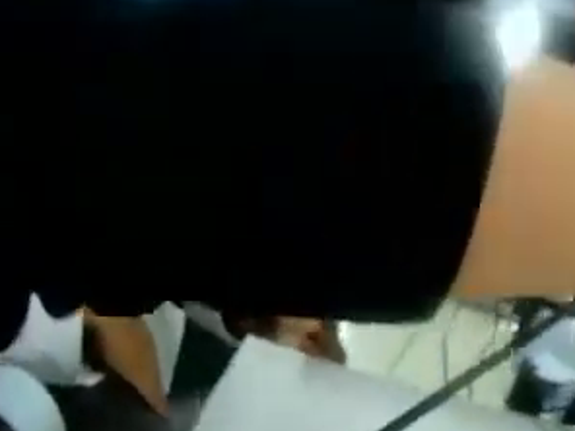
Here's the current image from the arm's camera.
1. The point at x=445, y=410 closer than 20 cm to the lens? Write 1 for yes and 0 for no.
0
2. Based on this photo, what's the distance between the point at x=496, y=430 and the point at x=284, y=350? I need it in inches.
approx 6.8 in
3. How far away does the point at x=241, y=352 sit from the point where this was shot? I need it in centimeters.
Roughly 28.1 cm from the viewpoint.
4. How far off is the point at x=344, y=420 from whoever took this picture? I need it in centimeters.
I'd say 22.7 cm.
